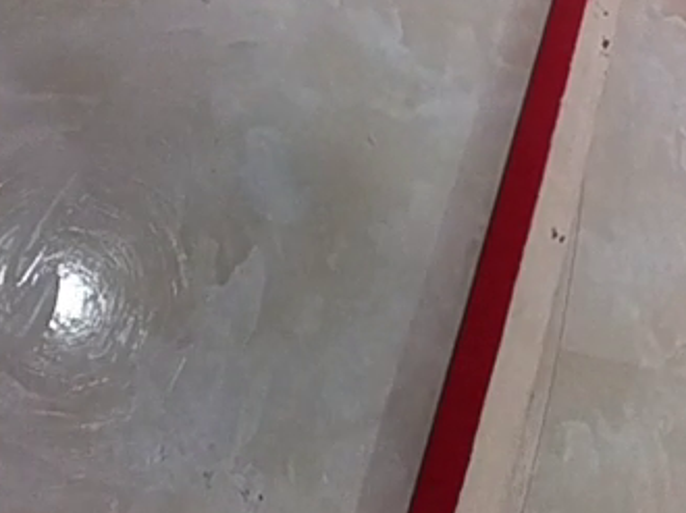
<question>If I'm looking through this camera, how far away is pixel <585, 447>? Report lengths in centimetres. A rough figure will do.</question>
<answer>22</answer>
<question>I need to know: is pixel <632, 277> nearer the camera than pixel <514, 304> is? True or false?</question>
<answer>False</answer>
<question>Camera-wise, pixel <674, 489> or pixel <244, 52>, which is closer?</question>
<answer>pixel <244, 52></answer>
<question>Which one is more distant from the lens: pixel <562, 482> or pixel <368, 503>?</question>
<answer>pixel <562, 482></answer>
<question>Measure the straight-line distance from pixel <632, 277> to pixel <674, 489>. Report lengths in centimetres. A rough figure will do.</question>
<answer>8</answer>
